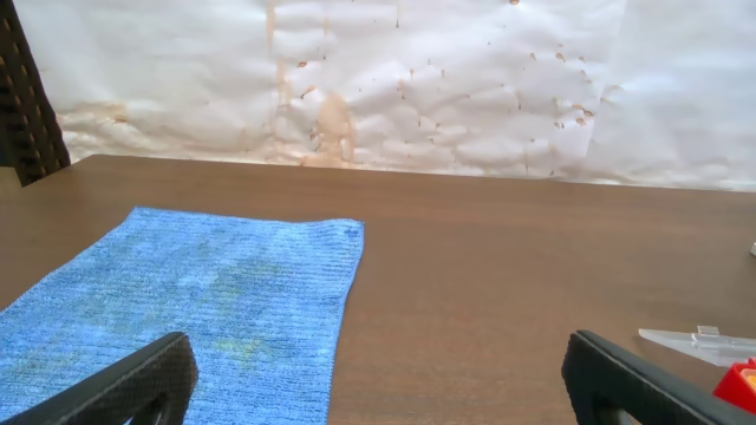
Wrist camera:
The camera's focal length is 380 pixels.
forward distance from the gripper tips along the tool axis to the cloth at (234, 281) = 22.5 cm.
the cloth lateral position vs fingertips = 14.8 cm to the left.
